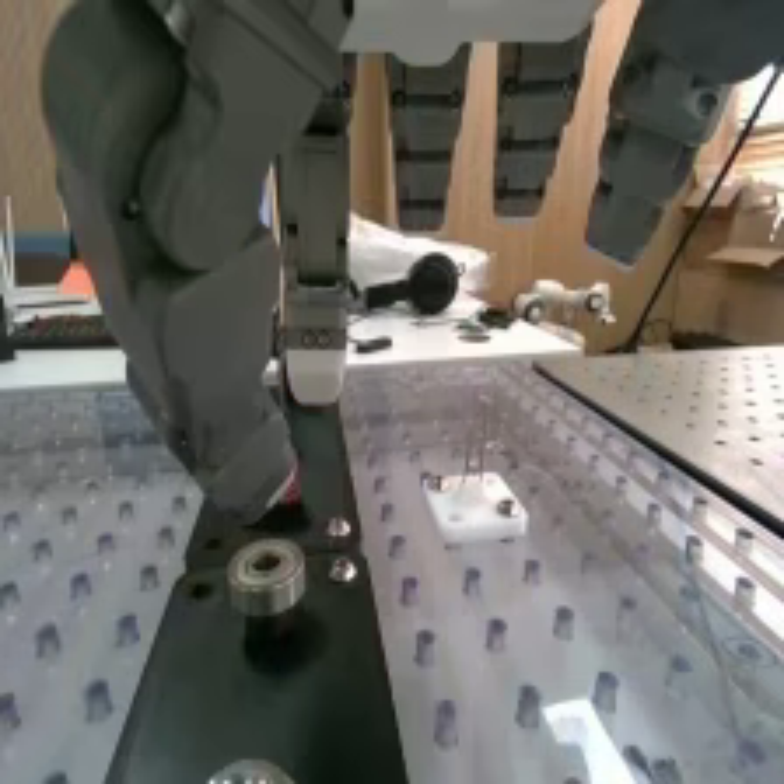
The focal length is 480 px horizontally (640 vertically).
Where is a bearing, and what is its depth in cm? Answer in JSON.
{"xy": [267, 575], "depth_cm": 14.2}
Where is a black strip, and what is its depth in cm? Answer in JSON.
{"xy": [344, 673], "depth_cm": 13.3}
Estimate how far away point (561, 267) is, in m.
2.737
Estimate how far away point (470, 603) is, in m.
0.169
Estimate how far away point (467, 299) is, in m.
1.174
